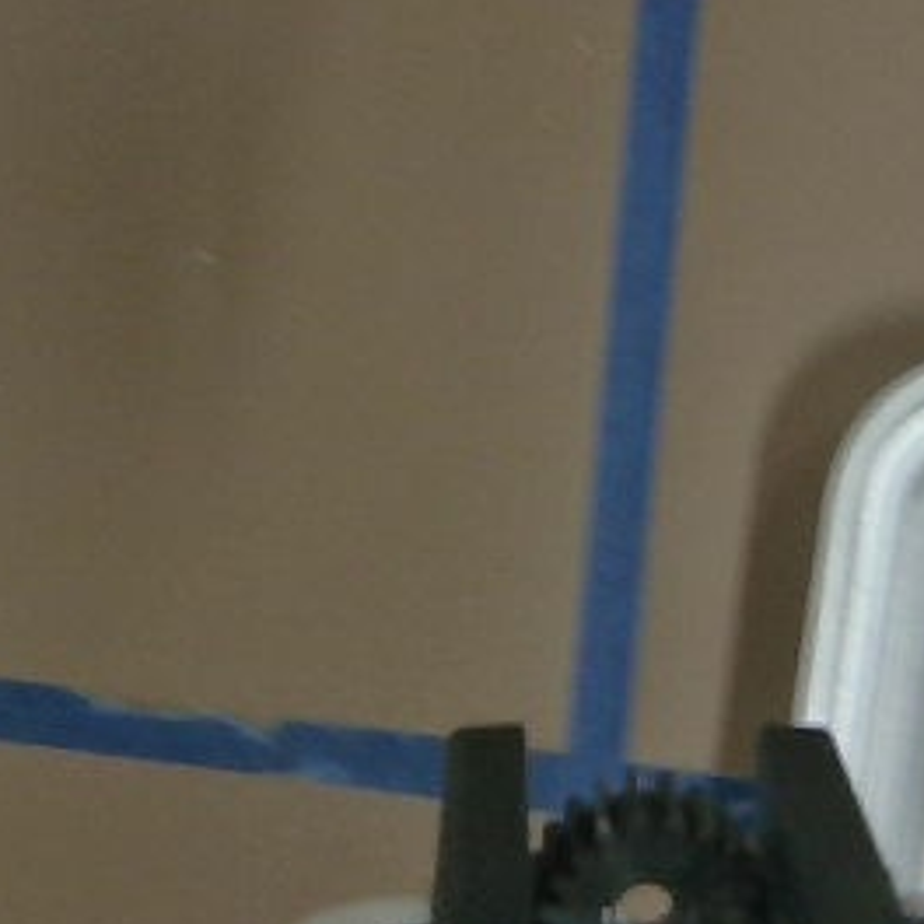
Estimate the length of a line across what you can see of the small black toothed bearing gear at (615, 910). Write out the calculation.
Real size: about 1.7 cm
Edge pixels: (537, 910), (754, 910)
Size in pixels = 754 - 537 = 217 px
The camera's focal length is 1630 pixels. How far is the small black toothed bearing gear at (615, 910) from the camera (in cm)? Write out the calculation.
Distance = focal length * real size / size in pixels = 1630 * 1.7 / 217 = 12.8 cm
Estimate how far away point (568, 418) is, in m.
0.257
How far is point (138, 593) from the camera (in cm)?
25.7
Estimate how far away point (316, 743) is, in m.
0.258
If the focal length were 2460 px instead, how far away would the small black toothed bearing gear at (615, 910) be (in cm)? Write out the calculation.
Distance = focal length * real size / size in pixels = 2460 * 1.7 / 217 = 19.3 cm
